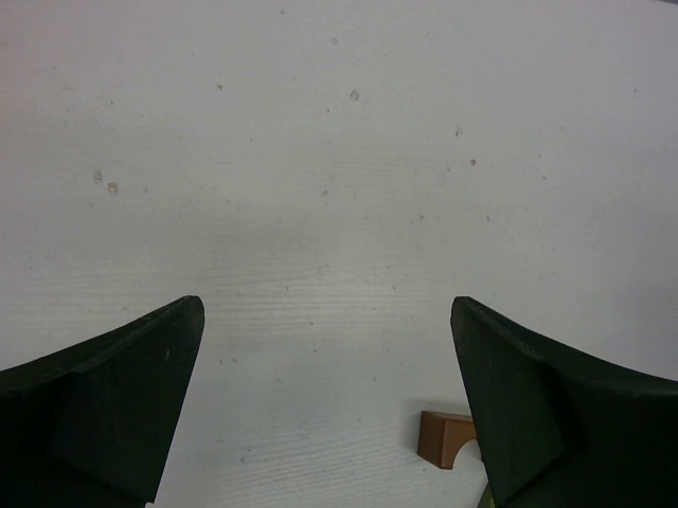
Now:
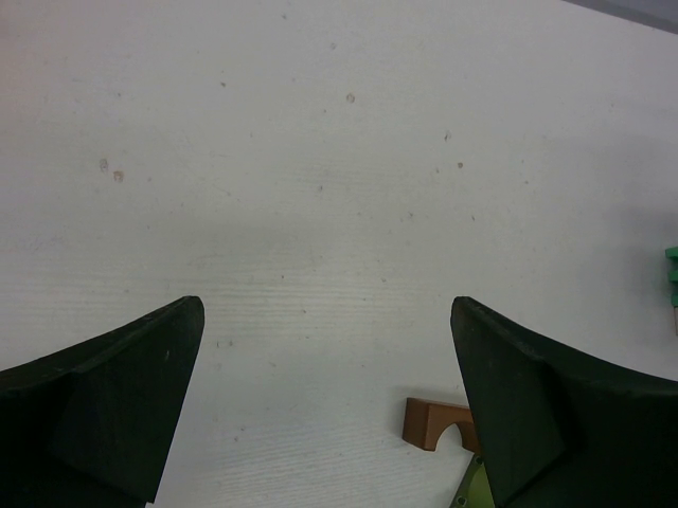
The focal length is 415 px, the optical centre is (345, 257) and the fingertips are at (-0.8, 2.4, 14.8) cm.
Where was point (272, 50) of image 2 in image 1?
[271, 48]
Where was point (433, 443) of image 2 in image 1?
[449, 460]
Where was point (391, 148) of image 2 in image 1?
[399, 147]
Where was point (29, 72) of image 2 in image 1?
[17, 82]
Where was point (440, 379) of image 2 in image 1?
[456, 390]
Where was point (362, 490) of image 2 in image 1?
out of view
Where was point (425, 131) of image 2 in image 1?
[434, 128]
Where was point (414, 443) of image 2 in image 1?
[430, 460]
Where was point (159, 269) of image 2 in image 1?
[157, 284]
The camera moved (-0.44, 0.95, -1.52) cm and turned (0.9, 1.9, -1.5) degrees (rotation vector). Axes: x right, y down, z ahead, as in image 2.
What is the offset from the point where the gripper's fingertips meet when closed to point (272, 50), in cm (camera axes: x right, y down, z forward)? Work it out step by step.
In image 1: (271, 48)
Lens distortion: small
With the camera's turn undone = (271, 48) rotated by (-0.9, -1.9, 1.5) degrees = (263, 53)
Disparity in x = 263 − 272 = -9 px, too small to triangulate
Estimated depth ≈ 31.5 cm
Right of the camera ≈ -5.6 cm
Down from the camera ≈ -15.9 cm
Offset = (right, down, depth) − fingertips = (-5.6, -15.9, 31.5) − (-0.8, 2.4, 14.8) = (-4.8, -18.3, 16.7) cm
Between the fingers? no
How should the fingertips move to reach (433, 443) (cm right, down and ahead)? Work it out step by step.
In image 1: (449, 460)
Lens distortion: small
With the camera's turn undone = (449, 460) rotated by (-0.9, -1.9, 1.5) degrees = (430, 469)
Disparity in y = 469 − 443 = 26 px
Pixels from centre = 469 − 257 = 212 px
Depth = (focal length × move down − pixels from centre × move ahead) / disparity = (415 × 0.95 − 212 × (-1.52)) / 26 = (394.25 − (-322.24)) / 26 = 716.49 / 26 = 27.6 cm
Right of the camera ≈ 5.8 cm
Down from the camera ≈ 12.5 cm
Offset = (right, down, depth) − fingertips = (5.8, 12.5, 27.6) − (-0.8, 2.4, 14.8) = (6.6, 10.1, 12.8) cm
Between the fingers? no
